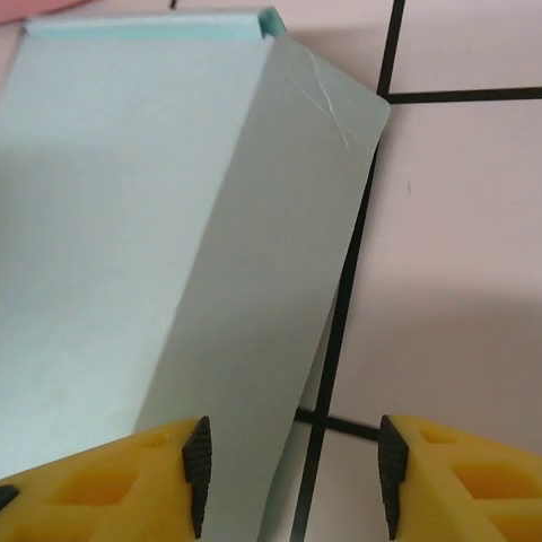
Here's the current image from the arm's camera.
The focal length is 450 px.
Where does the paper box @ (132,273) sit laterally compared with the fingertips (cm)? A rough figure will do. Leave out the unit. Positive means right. -4
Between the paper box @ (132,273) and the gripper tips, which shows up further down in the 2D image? the gripper tips
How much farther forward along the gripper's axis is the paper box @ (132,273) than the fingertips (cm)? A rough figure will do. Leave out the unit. 3
